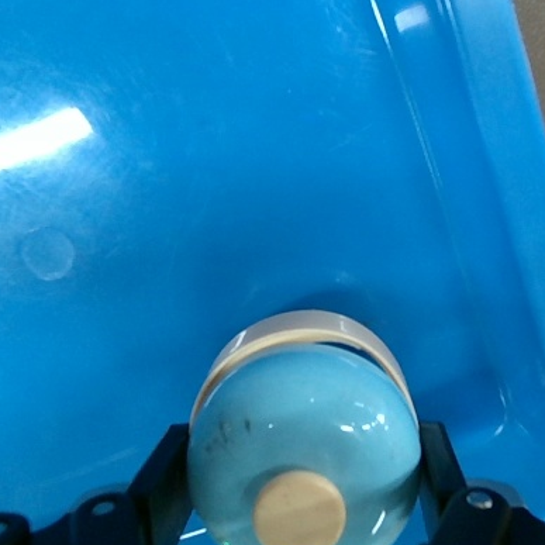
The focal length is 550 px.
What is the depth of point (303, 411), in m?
0.120
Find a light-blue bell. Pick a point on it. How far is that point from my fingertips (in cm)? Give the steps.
Where the fingertips would meet: at (305, 445), depth ≈ 16.4 cm
Light-blue bell: at (304, 437), depth ≈ 11.9 cm
Forward = object depth - fingertip depth = 11.9 - 16.4 = -4.5 cm
Right of the fingertips ≈ 0.3 cm
Down from the fingertips ≈ -1.8 cm
Total distance = √(forward² + right² + down²) = √((-4.5)² + 0.3² + (-1.8)²) = 4.9 cm
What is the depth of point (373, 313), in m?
0.166
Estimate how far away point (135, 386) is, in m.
0.172
